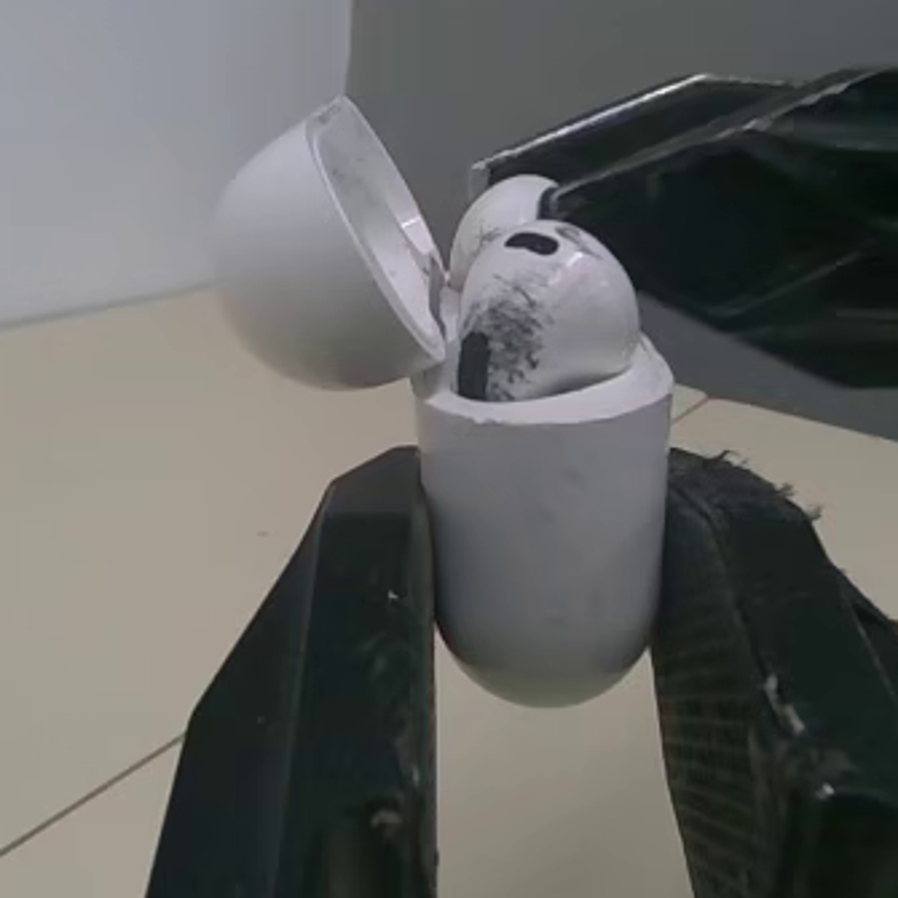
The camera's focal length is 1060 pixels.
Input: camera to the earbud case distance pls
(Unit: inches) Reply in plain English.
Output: 3.1 in.
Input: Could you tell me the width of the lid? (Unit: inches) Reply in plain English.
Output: Just about 0.7 in.
